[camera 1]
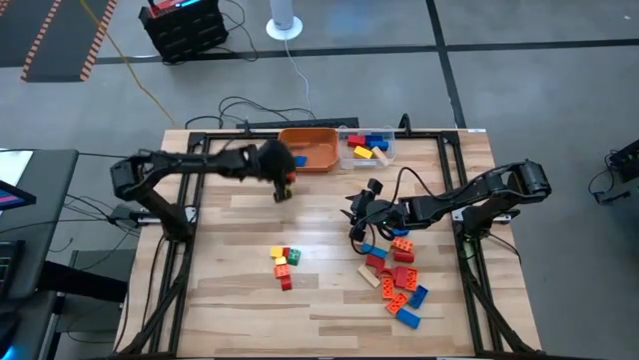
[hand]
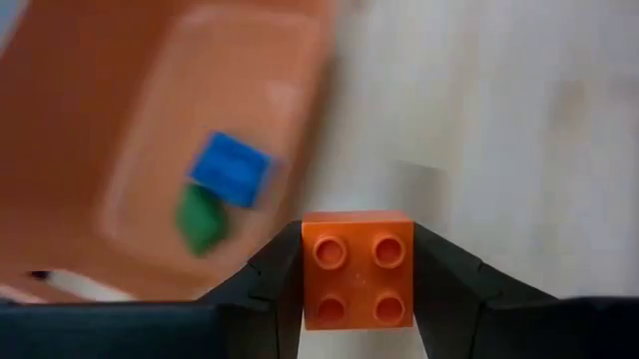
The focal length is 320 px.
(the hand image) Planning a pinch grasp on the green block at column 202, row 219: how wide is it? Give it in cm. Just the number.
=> 2.8
